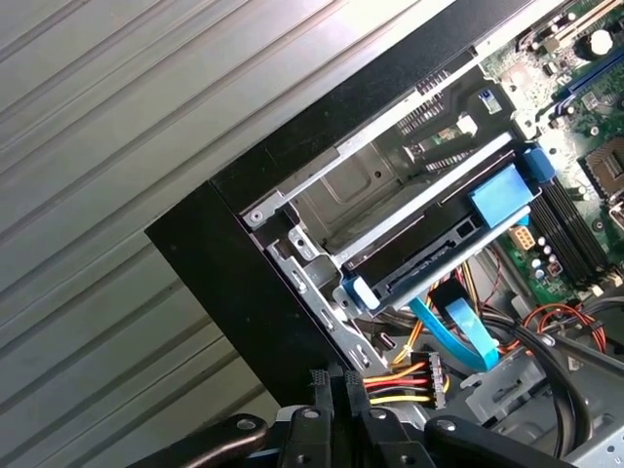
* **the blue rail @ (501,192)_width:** 1.0 inches
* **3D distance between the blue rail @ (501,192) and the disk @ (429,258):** 1.9 inches
